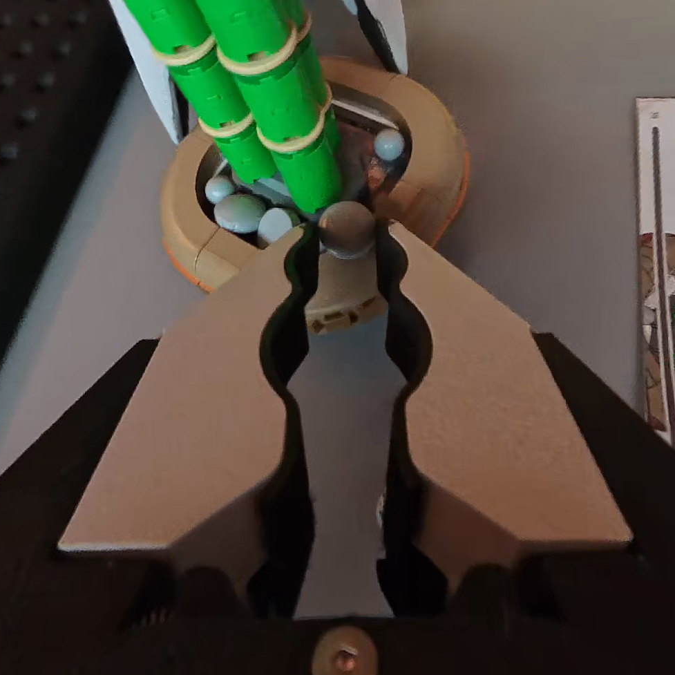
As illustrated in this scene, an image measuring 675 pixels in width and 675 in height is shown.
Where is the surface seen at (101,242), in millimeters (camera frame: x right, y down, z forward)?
(-104, -45, 247)

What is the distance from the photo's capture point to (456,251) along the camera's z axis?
209 millimetres

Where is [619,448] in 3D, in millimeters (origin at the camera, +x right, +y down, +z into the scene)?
(38, 14, 76)

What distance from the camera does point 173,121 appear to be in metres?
0.19

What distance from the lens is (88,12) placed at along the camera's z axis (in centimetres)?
27.2

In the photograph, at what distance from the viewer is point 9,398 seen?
22.8 cm

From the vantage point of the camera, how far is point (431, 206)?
0.16 m

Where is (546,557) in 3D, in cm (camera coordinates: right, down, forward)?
(2.4, 2.4, 6.6)

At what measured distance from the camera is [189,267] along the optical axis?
0.17 meters

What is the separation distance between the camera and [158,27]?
112 mm

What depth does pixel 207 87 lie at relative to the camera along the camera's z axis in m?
0.13

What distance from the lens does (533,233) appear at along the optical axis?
0.672 ft
